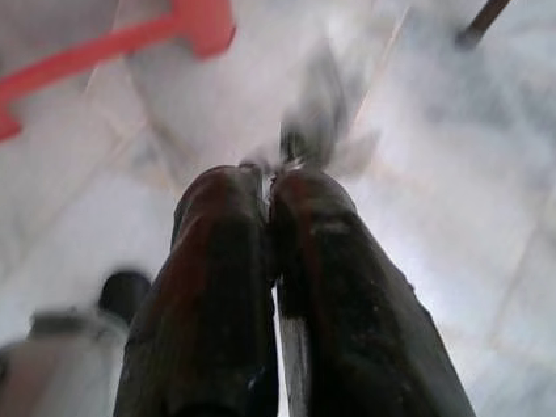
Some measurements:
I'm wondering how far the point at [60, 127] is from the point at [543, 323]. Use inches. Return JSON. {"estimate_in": 25.6}
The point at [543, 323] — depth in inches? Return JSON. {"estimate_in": 27.5}
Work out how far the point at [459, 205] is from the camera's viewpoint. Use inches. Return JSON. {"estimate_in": 26.9}
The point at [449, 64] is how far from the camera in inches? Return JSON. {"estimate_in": 26.7}
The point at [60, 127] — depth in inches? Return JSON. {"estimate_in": 24.3}
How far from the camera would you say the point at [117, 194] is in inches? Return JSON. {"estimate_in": 24.7}
